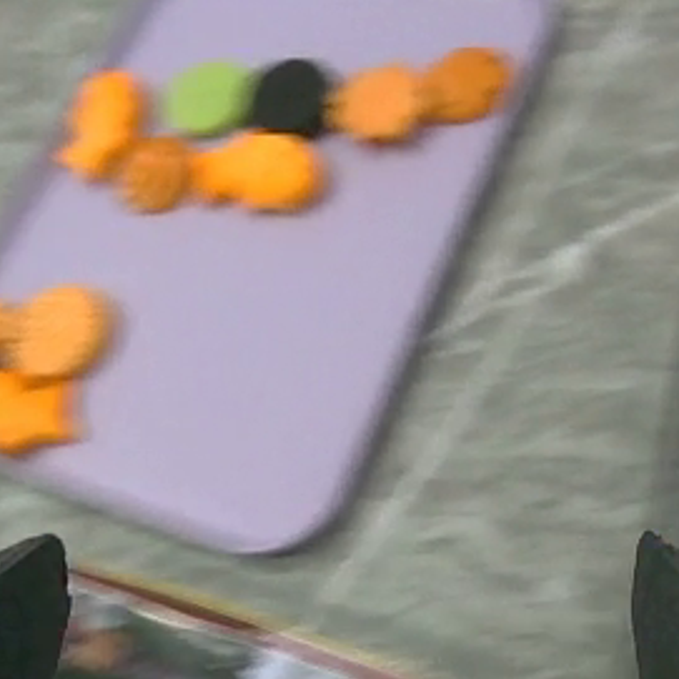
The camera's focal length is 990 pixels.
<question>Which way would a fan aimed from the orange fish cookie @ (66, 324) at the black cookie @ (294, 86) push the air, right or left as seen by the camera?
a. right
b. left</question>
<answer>a</answer>
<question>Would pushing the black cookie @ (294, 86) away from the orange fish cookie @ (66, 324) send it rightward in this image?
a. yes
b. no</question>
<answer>a</answer>
